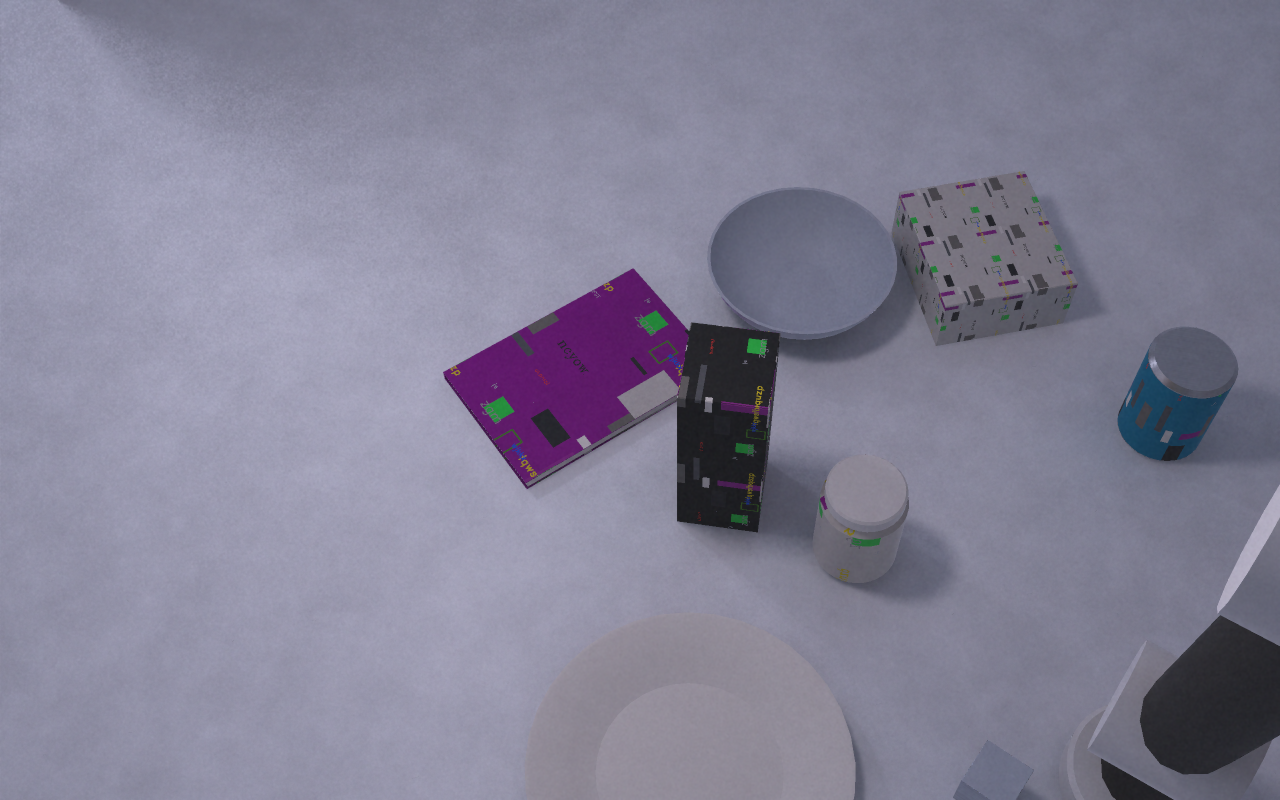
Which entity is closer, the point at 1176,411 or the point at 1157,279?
the point at 1176,411

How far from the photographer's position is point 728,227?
4.506ft

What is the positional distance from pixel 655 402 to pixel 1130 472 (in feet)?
1.41

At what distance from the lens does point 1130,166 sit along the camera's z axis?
1465 millimetres

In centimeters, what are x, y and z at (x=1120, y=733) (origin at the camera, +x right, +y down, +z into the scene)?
(33.2, 23.0, 97.8)

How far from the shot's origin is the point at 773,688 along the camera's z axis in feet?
3.76

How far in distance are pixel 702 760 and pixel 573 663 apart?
0.13m

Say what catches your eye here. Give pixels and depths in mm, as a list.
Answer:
- box (725, 425): 1103 mm
- can (1177, 393): 1183 mm

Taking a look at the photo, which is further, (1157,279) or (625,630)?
(1157,279)

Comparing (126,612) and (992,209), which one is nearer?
(126,612)

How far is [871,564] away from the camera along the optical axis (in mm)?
1175

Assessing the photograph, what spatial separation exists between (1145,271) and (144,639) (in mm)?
989

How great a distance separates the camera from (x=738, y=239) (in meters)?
1.39

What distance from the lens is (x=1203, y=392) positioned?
46.38 inches

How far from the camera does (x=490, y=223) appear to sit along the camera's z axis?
4.729 feet

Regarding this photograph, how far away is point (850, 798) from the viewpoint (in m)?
1.08

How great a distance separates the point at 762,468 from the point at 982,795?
0.30 meters

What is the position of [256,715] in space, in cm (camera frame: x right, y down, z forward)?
(-31.2, 25.7, 115.4)
